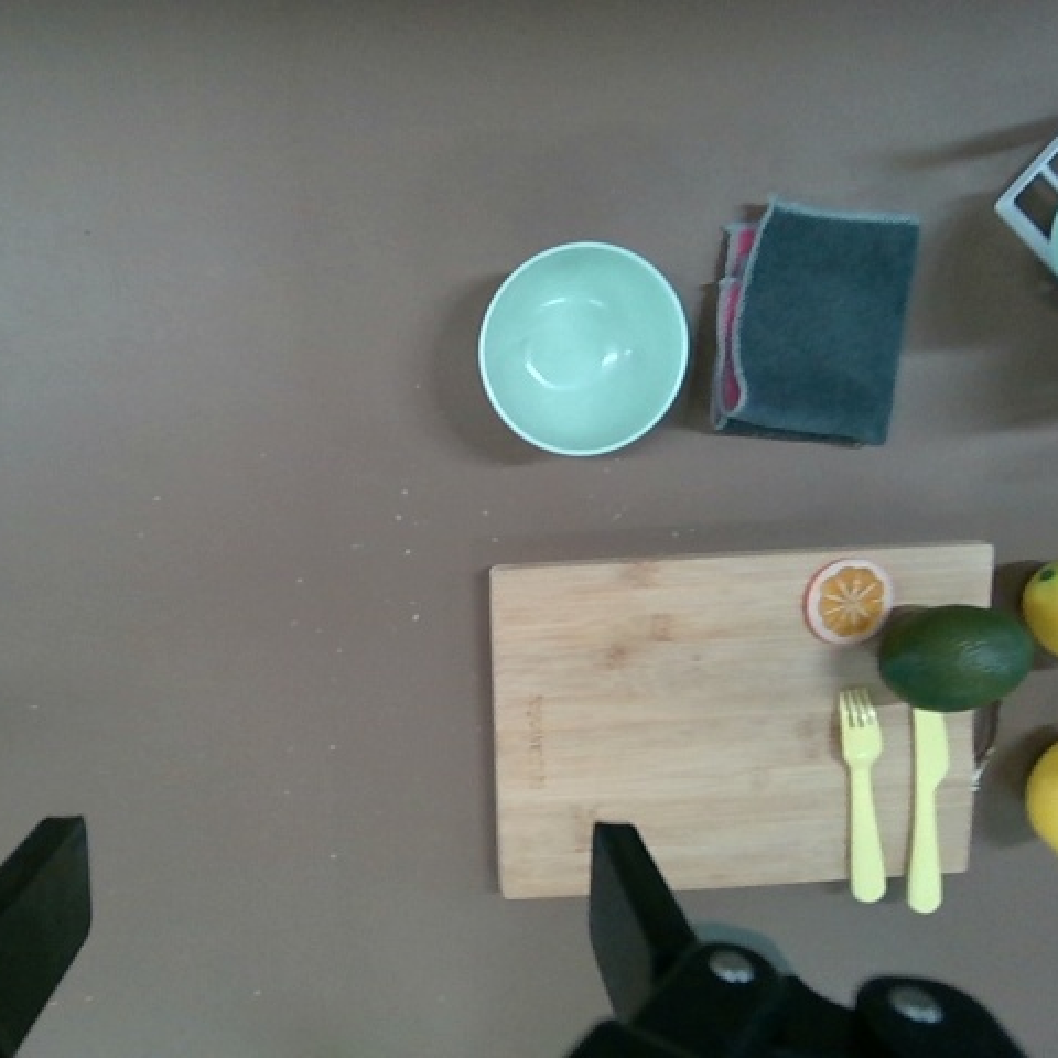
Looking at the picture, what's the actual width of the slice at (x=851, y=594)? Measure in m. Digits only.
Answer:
0.056
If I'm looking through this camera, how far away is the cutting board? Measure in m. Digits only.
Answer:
0.563
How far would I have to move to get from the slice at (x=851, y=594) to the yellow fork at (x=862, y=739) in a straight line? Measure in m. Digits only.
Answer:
0.099
